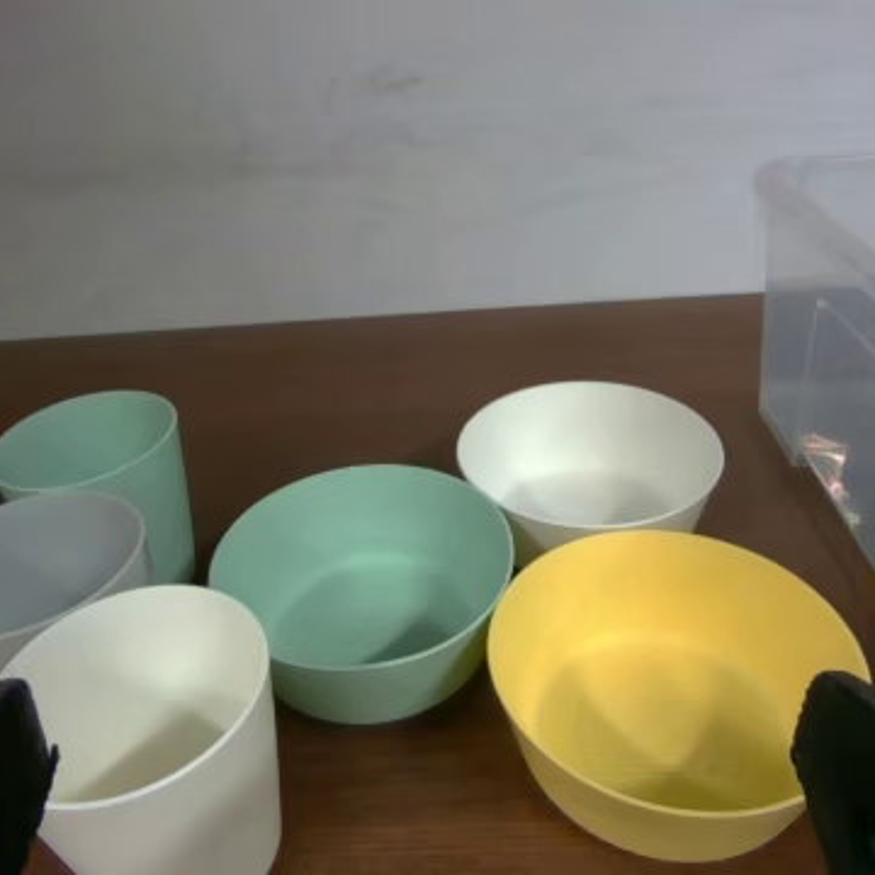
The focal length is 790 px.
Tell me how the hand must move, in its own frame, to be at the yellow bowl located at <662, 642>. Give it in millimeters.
93 mm to the right, 139 mm down, 176 mm forward.
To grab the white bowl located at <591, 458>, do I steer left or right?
Right.
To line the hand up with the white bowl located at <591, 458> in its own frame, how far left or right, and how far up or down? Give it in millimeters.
85 mm to the right, 120 mm down.
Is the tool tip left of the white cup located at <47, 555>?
No.
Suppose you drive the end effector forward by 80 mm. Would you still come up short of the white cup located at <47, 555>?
Yes.
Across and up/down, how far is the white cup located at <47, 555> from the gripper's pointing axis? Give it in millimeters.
145 mm to the left, 99 mm down.
